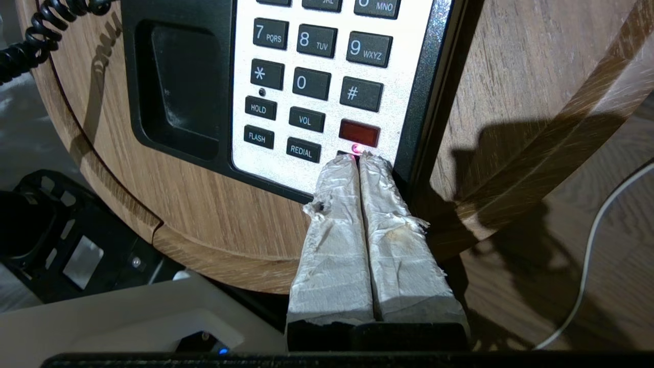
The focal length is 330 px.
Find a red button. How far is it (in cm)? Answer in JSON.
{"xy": [359, 132], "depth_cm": 12.3}
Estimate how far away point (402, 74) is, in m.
0.11
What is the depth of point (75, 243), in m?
0.45
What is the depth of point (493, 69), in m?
0.13
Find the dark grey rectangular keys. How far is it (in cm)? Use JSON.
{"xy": [317, 41], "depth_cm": 11.9}
